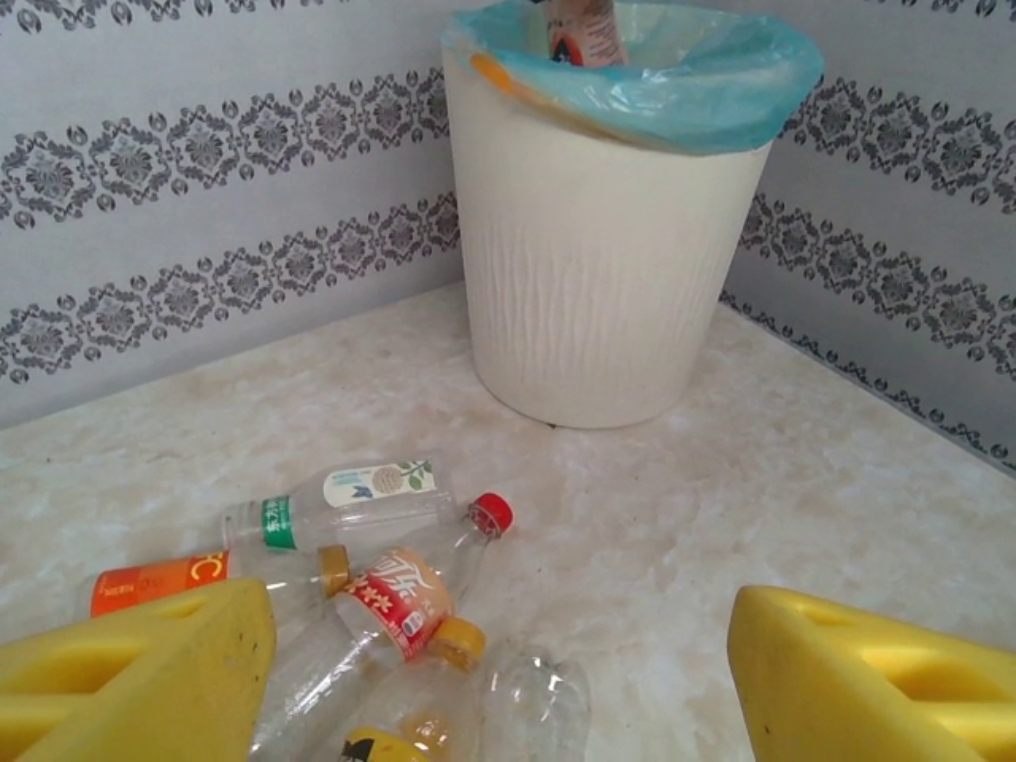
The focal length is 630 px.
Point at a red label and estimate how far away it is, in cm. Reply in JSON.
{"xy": [121, 588], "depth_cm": 36.8}
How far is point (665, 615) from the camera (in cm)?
42.3
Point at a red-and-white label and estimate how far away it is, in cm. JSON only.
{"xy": [400, 588], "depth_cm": 37.1}
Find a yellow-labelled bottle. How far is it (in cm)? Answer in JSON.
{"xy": [421, 715], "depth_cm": 33.1}
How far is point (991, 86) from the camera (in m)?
0.50
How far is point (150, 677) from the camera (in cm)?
6.3
